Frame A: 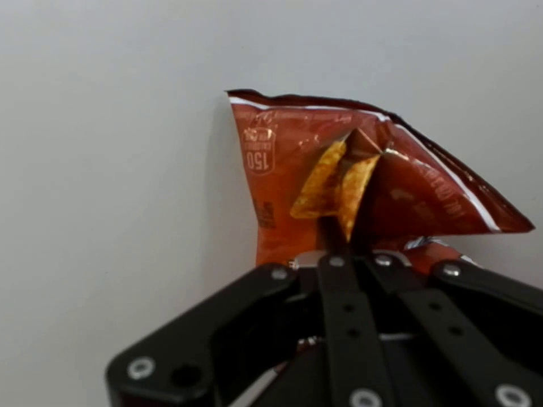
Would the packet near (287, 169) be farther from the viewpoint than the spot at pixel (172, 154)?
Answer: no
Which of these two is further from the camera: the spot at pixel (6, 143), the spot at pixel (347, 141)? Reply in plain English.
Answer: The spot at pixel (6, 143) sits farther back.
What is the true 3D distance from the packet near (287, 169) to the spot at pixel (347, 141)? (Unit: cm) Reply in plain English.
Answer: ~2.5 centimeters
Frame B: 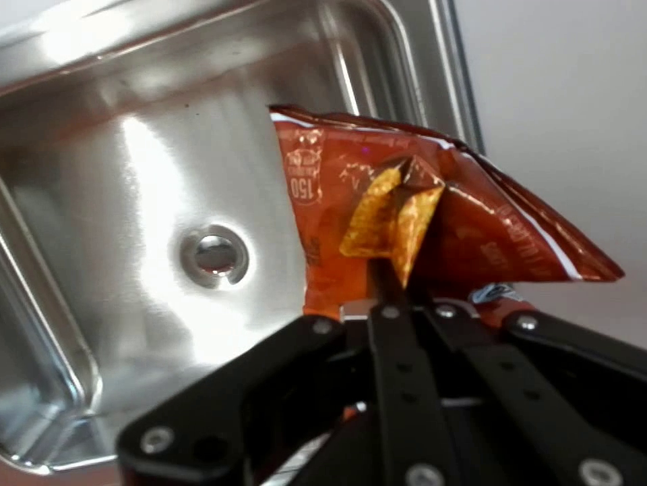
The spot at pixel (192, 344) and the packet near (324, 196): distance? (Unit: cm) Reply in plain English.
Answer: Looks like 28.6 centimeters.
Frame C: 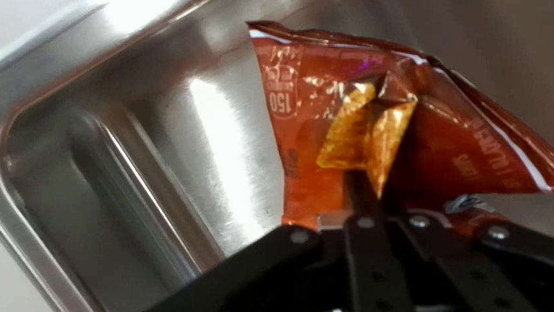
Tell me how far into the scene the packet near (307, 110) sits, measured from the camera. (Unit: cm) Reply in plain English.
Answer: 15.8 centimeters.
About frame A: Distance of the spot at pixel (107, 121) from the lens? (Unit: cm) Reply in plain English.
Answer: Its depth is about 18.6 centimeters.
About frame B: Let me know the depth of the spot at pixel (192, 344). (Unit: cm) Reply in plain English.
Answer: Maybe 40.3 centimeters.
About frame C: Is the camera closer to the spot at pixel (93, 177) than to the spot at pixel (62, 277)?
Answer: no
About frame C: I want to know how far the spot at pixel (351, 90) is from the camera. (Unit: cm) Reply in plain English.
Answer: It's about 15.1 centimeters away.
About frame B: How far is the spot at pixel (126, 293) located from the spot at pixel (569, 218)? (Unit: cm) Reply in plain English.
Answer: Somewhere around 34.3 centimeters.
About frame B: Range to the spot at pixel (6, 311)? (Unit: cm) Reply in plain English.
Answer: About 41.8 centimeters from the camera.
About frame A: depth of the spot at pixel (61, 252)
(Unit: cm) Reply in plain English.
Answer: Maybe 19.9 centimeters.
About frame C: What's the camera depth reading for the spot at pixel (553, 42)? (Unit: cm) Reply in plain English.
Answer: Its depth is about 31.4 centimeters.
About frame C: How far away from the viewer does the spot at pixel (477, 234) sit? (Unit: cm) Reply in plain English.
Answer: Approximately 12.1 centimeters.
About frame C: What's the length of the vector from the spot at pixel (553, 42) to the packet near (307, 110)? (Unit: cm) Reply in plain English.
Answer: Estimated: 23.9 centimeters.
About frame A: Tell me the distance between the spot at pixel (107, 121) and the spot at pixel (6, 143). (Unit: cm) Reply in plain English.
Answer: My estimate is 4.6 centimeters.
